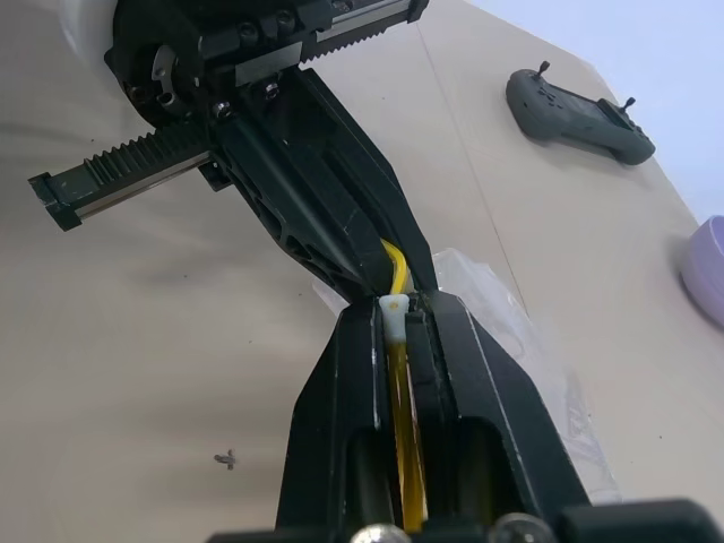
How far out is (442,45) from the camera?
1.524 feet

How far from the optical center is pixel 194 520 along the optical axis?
0.514 ft

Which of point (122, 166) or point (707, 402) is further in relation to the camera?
point (707, 402)

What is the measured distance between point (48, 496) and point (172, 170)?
11.3 centimetres

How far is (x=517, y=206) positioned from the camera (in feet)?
1.221

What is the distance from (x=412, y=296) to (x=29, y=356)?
14.9 centimetres

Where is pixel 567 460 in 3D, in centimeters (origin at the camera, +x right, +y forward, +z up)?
(2.8, 5.8, -2.5)

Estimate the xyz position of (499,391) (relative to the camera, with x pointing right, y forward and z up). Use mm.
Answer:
(20, 63, -17)

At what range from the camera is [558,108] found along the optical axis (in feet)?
1.398

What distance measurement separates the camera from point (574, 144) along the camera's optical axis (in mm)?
504

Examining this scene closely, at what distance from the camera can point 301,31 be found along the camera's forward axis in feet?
0.366

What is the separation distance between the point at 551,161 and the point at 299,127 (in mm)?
402

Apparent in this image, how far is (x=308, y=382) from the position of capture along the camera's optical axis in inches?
2.76

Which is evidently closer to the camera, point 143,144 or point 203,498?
point 143,144

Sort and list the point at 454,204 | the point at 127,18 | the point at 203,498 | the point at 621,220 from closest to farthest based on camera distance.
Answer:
the point at 127,18 < the point at 203,498 < the point at 454,204 < the point at 621,220

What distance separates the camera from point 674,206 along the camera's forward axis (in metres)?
0.576

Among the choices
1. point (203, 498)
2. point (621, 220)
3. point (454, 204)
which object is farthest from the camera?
point (621, 220)

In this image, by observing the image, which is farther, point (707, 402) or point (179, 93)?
point (707, 402)

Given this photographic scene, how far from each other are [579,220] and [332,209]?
1.245ft

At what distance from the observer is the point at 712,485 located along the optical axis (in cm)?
30.9

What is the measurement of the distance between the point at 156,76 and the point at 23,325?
0.357 feet

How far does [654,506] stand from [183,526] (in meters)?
0.155

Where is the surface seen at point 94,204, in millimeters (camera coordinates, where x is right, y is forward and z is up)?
(-67, 113, 17)
